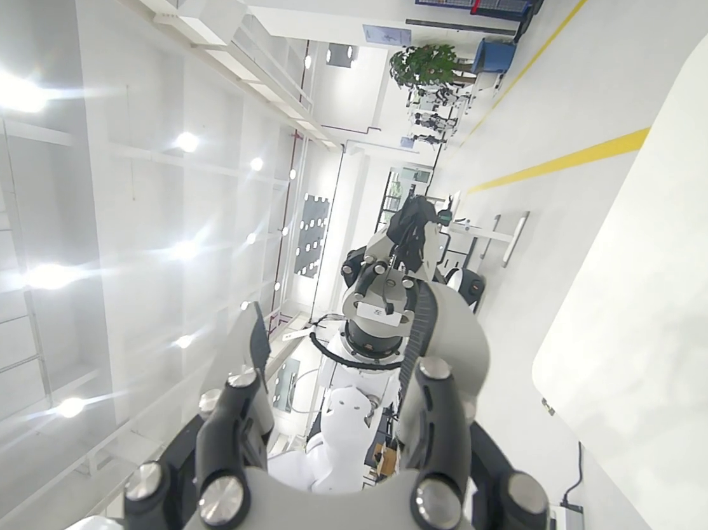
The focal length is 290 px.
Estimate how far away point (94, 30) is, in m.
3.920
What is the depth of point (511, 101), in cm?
364.3
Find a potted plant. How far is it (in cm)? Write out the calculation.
Pixel: (417, 65)
Endpoints: (390, 68), (458, 63)
Span in pixels = √((458 − 390)² + (68 − 63)²) = 68 px
True span ≈ 105.7 cm
Depth = focal length × true span ÷ span in pixels = 290 × 105.7 ÷ 68 = 450.8 cm
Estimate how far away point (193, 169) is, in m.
5.678
